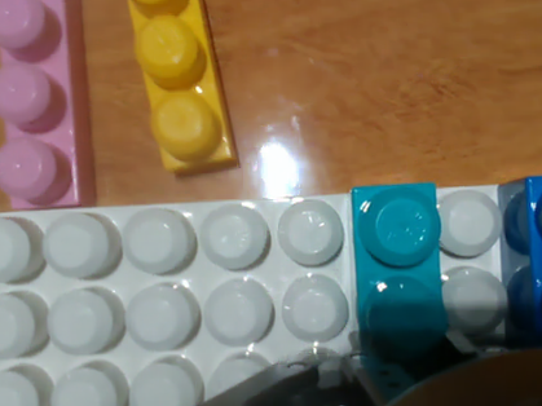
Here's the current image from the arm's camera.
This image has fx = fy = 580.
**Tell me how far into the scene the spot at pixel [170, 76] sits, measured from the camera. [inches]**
I'd say 9.9 in.

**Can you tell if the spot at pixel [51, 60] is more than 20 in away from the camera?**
no

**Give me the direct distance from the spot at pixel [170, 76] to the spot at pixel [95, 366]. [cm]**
They're about 12.0 cm apart.

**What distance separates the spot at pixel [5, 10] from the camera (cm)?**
That's 25.6 cm.

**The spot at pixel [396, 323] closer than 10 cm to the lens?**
no

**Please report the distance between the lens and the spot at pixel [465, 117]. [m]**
Roughly 0.273 m.

